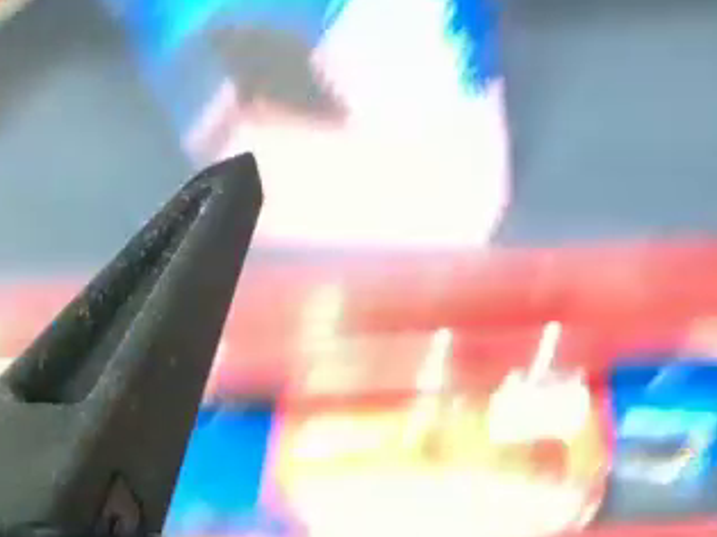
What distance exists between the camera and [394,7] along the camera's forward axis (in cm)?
22.3

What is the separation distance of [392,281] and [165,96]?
0.153 meters

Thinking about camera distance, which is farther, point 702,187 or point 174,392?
point 702,187

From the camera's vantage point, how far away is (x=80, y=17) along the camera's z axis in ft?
1.364

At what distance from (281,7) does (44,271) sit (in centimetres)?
16.8

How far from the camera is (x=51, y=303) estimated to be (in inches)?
12.94

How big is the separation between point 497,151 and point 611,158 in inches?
2.29

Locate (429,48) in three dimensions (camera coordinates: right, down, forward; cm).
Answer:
(2.3, -7.1, 23.4)

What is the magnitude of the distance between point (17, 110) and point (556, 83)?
26.1cm

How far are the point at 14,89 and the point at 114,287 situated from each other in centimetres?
34.1

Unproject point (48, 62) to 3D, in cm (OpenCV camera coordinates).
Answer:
(-15.5, -10.6, 40.1)

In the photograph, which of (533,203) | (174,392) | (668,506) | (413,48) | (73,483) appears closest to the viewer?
(73,483)

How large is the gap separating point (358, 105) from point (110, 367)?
7.53 inches

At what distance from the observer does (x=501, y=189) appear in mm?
290

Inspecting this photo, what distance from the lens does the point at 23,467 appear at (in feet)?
0.254

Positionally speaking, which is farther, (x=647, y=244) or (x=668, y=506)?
(x=668, y=506)

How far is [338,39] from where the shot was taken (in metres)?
0.241

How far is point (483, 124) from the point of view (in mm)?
257

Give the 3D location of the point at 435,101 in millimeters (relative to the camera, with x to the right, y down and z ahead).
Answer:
(27, -58, 253)

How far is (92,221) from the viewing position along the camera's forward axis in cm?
34.4

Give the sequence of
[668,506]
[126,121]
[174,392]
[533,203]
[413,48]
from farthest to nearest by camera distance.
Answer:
[668,506] → [126,121] → [533,203] → [413,48] → [174,392]

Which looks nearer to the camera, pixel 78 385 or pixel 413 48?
pixel 78 385

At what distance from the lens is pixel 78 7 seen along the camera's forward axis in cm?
41.9
